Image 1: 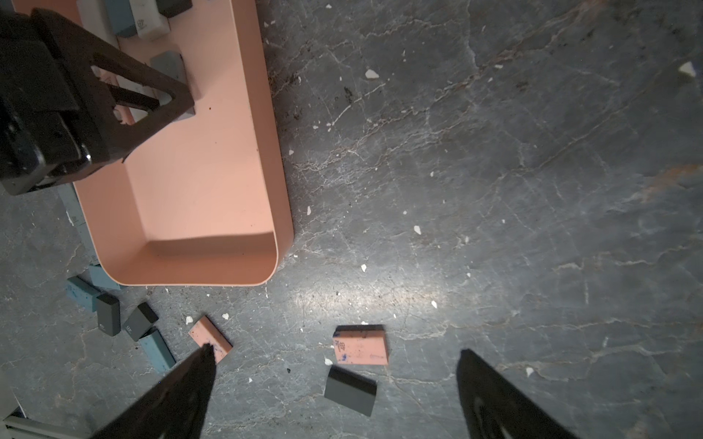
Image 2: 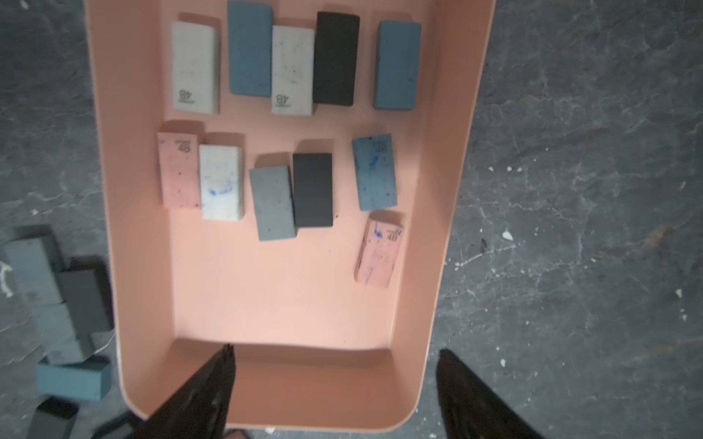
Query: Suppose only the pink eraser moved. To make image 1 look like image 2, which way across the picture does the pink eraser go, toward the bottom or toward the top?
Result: toward the top
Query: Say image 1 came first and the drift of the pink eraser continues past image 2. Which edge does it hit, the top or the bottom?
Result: the top
